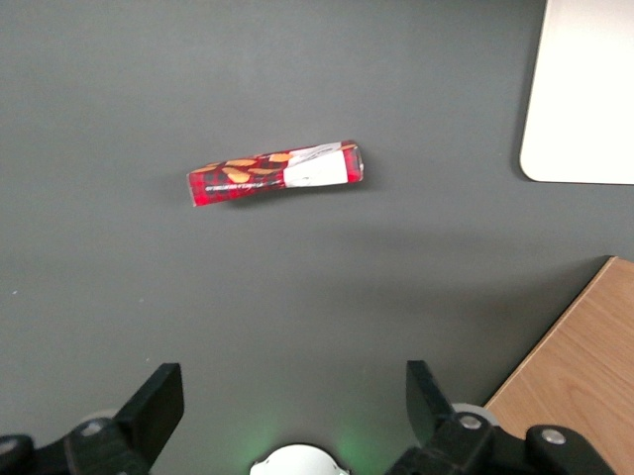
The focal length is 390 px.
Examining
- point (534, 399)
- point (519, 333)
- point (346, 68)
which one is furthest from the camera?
point (519, 333)

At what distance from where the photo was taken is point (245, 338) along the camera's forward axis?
2.119 feet

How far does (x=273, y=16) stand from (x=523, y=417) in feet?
2.24

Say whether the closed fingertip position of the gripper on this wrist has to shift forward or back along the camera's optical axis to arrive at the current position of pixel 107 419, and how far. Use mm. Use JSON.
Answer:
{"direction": "back", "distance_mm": 55}

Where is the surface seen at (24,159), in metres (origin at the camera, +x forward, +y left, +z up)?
(0.570, 0.441, 0.124)

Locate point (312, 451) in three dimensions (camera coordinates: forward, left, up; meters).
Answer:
(0.689, 0.013, -0.377)

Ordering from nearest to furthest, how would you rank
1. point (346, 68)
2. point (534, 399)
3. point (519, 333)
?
point (346, 68), point (534, 399), point (519, 333)

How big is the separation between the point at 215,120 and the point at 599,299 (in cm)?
62.2

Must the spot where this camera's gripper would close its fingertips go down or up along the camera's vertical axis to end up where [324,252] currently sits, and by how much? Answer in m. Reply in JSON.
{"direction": "up", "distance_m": 0.037}

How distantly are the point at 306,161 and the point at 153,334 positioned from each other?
0.41 metres

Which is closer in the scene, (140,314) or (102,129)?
(102,129)

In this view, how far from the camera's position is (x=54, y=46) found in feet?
1.72

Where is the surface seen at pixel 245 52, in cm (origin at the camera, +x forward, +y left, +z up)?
(52.1, 10.2, 25.9)

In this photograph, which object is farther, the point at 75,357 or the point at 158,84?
the point at 75,357

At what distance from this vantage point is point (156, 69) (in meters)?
0.53

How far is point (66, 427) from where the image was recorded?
0.71 metres

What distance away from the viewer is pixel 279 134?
0.55m

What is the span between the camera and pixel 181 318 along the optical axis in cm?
63.8

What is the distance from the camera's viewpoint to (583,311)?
58.2 centimetres

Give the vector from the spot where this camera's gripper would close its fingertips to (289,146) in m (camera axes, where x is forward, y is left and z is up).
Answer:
(0.391, 0.031, 0.191)

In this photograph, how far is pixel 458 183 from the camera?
0.56 m

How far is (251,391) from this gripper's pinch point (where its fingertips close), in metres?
0.56

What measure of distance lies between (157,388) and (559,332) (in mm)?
650

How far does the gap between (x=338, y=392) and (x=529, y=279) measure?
1.207 ft

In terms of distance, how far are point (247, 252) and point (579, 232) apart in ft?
1.67

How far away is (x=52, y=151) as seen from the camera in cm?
56.5

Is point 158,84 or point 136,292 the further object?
point 136,292
